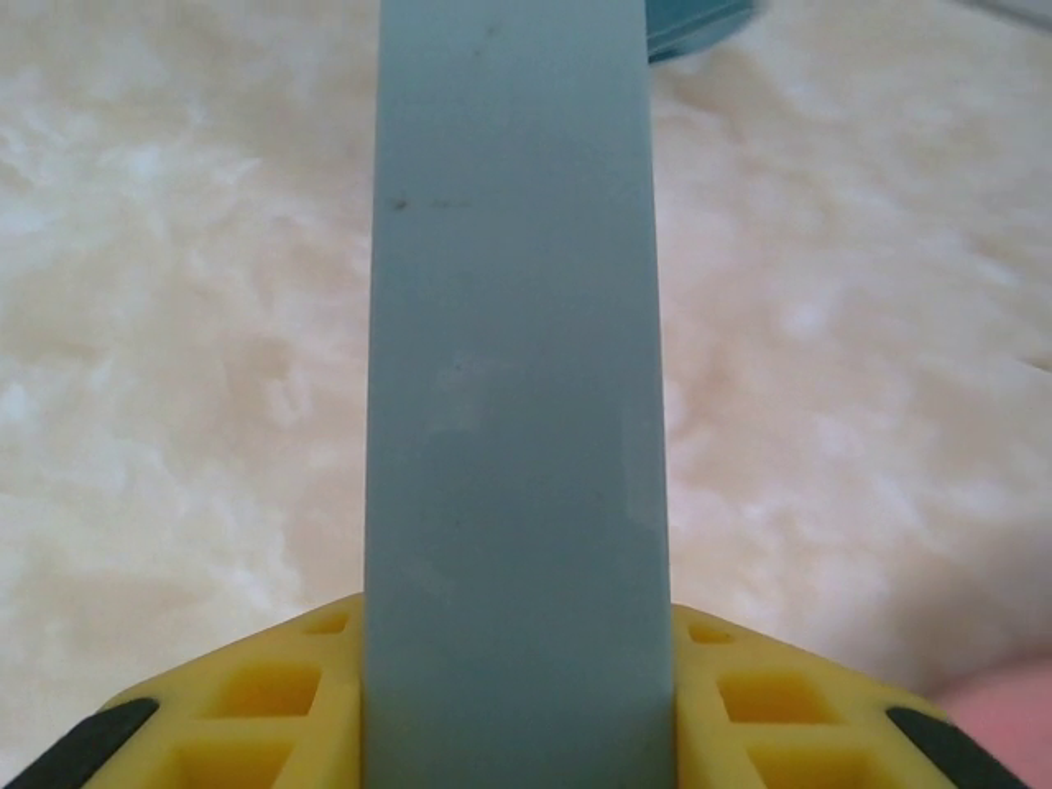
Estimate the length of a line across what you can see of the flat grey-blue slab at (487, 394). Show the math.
Physical span ≈ 3.0 cm
Endpoints: (369, 394), (661, 394)
Span in pixels = 661 − 369 = 292 px
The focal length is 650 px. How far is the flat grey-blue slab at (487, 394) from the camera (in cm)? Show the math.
Depth = focal length × physical span / span in pixels = 650 × 3.0 / 292 = 6.7 cm
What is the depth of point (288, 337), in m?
0.200
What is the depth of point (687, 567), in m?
0.214
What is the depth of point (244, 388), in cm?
19.9
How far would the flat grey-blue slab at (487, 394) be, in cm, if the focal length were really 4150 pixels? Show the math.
Depth = focal length × physical span / span in pixels = 4150 × 3.0 / 292 = 42.6 cm
